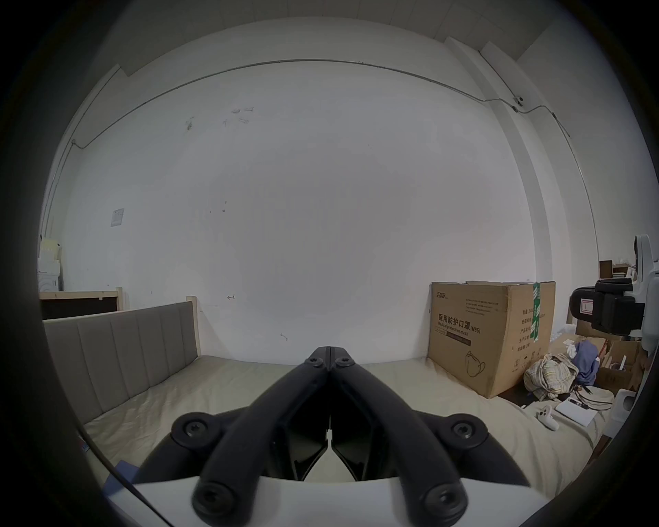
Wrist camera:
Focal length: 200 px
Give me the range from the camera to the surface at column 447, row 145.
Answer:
1262 millimetres.
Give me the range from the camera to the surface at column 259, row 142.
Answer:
1181 millimetres.
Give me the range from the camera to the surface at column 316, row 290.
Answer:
1140 millimetres.
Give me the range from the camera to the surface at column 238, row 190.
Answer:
1151 millimetres.
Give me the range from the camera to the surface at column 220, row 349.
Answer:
1076 millimetres.
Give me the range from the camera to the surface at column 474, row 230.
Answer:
1234 millimetres.
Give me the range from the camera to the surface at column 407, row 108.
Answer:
1267 millimetres.
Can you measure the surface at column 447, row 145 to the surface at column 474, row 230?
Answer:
755 millimetres.
